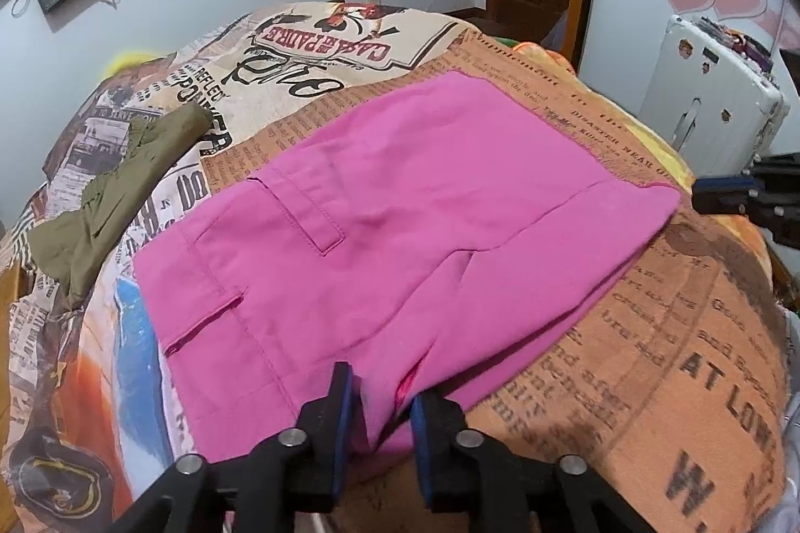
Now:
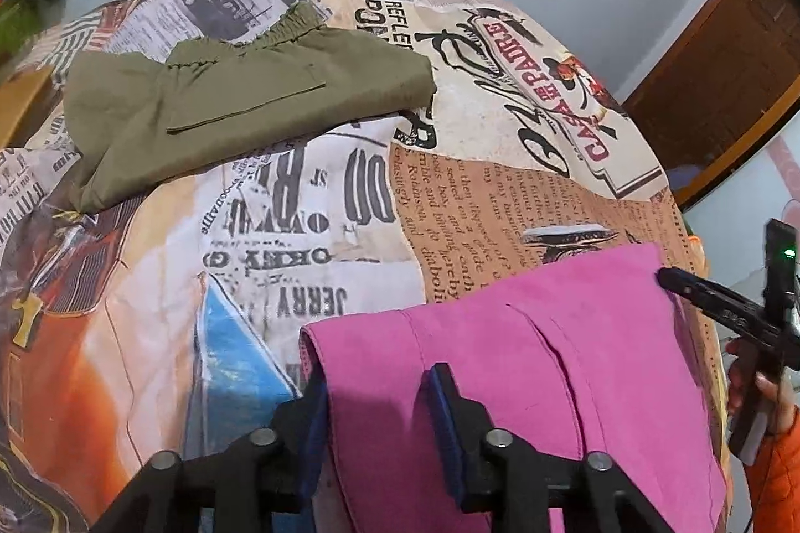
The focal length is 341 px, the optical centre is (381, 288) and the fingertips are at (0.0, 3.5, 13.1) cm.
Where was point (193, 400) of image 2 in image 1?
[118, 328]
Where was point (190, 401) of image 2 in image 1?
[117, 330]
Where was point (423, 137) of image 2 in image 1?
[222, 142]
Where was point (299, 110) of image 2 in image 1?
[143, 180]
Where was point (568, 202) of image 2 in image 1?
[344, 103]
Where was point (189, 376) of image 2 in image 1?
[116, 320]
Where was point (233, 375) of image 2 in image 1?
[132, 306]
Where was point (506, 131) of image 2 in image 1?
[279, 97]
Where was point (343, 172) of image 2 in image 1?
[177, 192]
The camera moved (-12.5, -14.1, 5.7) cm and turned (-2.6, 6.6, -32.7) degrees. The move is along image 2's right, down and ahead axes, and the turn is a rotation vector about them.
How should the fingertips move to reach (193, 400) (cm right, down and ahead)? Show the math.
Same point in image 1: (118, 328)
Lens distortion: too large to triangulate
Depth by eye ≈ 11.6 cm
Right of the camera ≈ -7.5 cm
Down from the camera ≈ 4.5 cm
Offset = (right, down, depth) - fingertips = (-7.5, 4.5, 11.6) - (0.0, 3.5, 13.1) = (-7.5, 1.0, -1.5) cm
Is that point where the fingertips would close? no
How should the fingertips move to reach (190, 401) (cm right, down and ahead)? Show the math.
Same point in image 1: (117, 330)
Lens distortion: too large to triangulate
Depth by eye ≈ 11.6 cm
Right of the camera ≈ -7.7 cm
Down from the camera ≈ 4.6 cm
Offset = (right, down, depth) - fingertips = (-7.7, 4.6, 11.6) - (0.0, 3.5, 13.1) = (-7.7, 1.1, -1.5) cm
Is that point where the fingertips would close? no
